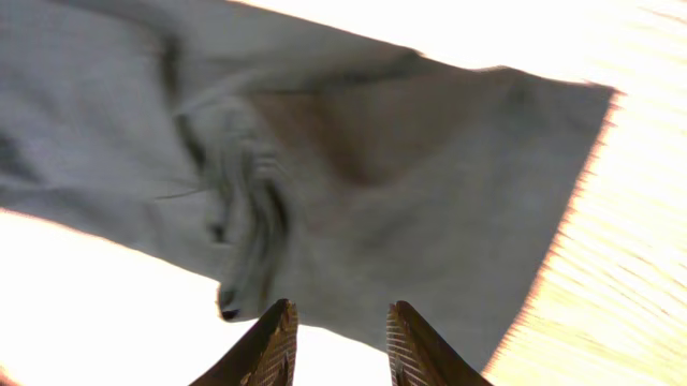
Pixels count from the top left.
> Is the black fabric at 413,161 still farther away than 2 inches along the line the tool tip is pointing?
Yes
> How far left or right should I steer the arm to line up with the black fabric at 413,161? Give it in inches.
right 1.6
